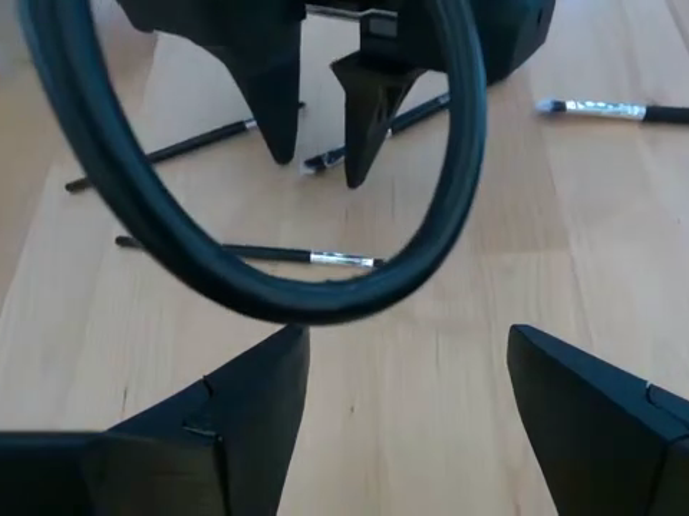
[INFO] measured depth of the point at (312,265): 23 cm
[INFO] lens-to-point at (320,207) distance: 24 cm
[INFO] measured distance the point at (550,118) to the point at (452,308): 13 cm
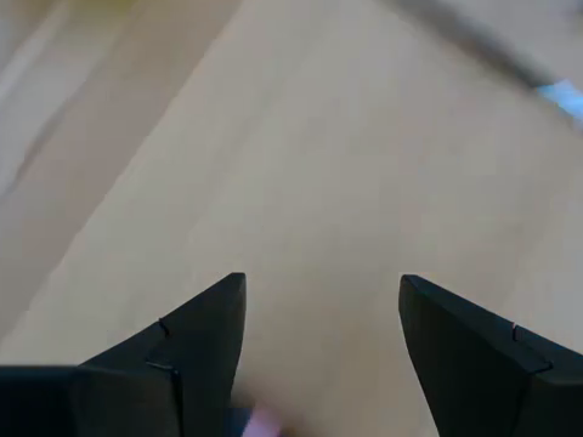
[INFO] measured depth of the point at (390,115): 20 cm
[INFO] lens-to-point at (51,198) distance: 20 cm
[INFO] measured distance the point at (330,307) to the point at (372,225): 4 cm
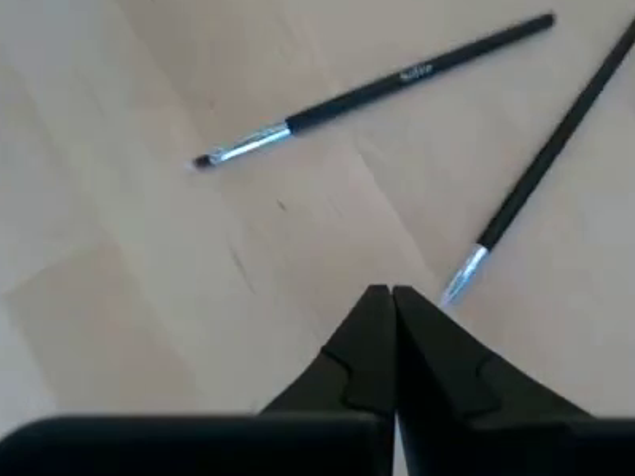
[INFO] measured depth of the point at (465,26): 18 cm
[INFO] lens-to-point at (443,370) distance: 7 cm
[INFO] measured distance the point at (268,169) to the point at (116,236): 6 cm
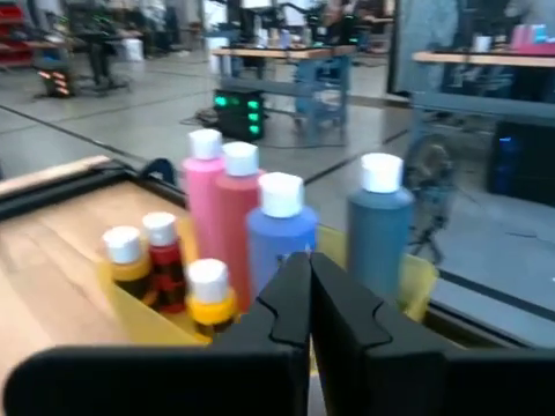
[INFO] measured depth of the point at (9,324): 37 cm
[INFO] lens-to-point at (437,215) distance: 163 cm
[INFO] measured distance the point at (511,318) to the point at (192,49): 560 cm
